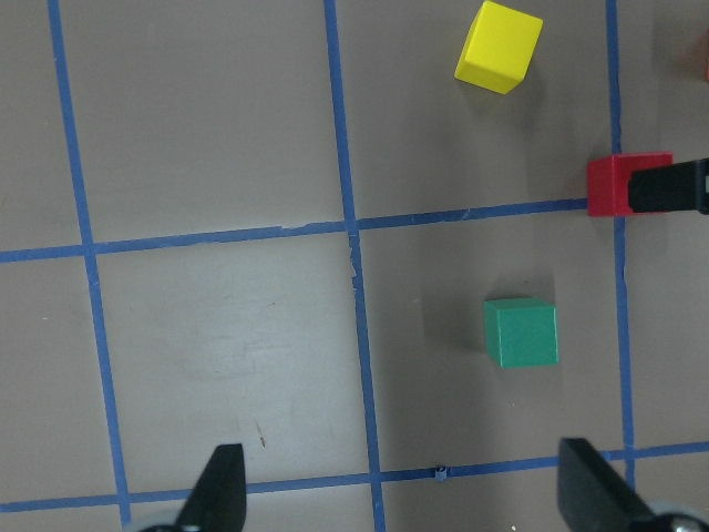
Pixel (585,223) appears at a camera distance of 46.1 centimeters.
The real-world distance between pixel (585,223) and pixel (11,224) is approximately 51.9 centimeters.
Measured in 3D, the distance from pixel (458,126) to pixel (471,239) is 10.1 centimeters.
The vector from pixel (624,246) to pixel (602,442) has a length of 18.5 centimeters.
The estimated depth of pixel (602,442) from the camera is 48.1 centimeters.
